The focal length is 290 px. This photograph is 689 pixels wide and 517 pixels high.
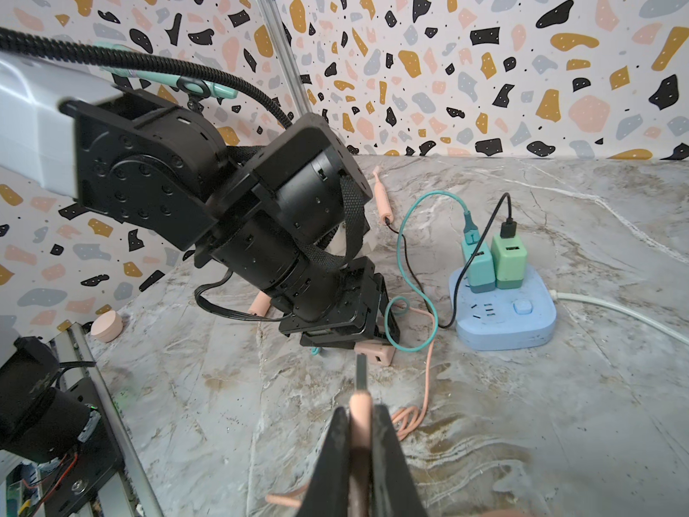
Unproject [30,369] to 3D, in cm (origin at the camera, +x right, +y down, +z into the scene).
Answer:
(-32.6, 10.8, 32.4)

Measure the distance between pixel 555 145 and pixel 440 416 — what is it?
536mm

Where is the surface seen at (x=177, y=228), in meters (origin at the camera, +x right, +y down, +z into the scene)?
(-0.100, -0.017, 0.183)

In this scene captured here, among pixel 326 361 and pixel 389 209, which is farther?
pixel 389 209

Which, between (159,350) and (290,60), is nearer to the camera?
(159,350)

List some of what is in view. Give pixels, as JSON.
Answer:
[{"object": "pink charging cable", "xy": [360, 418]}]

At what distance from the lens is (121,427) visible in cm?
38.5

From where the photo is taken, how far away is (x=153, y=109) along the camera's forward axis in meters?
0.197

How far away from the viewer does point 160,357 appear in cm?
45.9

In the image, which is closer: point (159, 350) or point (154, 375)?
point (154, 375)

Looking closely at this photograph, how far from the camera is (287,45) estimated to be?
793 millimetres

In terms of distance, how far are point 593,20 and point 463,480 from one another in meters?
0.604

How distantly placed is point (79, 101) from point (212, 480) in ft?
1.025

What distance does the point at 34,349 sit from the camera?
33.4 cm

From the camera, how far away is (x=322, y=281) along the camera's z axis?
0.822 feet

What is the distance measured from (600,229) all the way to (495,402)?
0.274 meters

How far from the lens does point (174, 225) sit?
0.596ft

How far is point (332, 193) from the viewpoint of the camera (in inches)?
7.48
